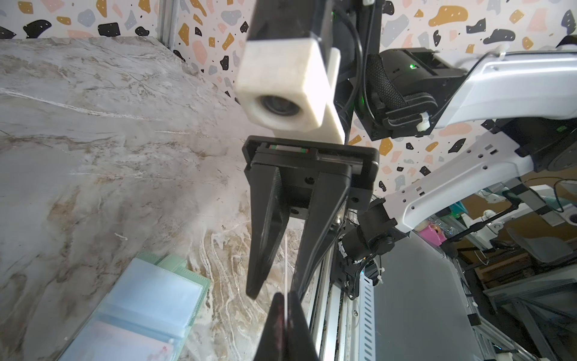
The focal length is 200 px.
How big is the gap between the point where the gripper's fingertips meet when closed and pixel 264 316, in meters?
0.259

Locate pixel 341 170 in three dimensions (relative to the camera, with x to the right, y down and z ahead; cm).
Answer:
(3.8, -1.2, 13.3)

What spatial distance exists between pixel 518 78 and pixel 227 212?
416 millimetres

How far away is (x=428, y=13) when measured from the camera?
18.74 inches

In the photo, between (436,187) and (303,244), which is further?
(436,187)

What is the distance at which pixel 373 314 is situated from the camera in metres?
0.428

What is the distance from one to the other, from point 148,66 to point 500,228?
1.618m

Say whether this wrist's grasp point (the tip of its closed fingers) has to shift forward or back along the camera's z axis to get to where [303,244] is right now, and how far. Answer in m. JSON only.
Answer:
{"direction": "forward", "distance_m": 0.029}

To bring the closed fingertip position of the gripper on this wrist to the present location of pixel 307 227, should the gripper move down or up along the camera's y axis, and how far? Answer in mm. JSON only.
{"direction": "up", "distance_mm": 29}

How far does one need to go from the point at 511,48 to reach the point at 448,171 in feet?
1.254

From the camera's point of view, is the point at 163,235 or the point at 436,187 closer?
the point at 163,235

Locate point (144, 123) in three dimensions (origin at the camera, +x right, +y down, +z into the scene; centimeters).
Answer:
(-28.3, -12.7, 41.2)

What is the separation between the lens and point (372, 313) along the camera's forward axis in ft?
1.409

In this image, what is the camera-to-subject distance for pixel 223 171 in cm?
44.4

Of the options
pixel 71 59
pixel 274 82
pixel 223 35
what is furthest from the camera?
pixel 223 35

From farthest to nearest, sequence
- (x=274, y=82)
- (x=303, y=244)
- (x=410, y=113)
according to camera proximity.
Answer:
(x=410, y=113) > (x=303, y=244) > (x=274, y=82)

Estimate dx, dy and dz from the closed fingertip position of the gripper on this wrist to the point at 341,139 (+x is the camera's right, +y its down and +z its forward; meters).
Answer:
(0.047, -0.089, 0.068)

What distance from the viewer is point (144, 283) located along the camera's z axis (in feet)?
0.827

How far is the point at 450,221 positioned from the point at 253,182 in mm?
1090

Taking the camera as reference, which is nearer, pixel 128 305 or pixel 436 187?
pixel 128 305

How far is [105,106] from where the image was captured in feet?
1.277

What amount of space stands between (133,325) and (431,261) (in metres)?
0.834

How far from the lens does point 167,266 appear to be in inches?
10.80

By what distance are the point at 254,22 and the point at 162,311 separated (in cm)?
29.5

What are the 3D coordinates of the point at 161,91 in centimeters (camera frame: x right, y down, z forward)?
(-29.9, -22.6, 49.5)

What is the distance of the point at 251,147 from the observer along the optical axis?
0.165 meters

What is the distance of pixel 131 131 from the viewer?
38.5cm
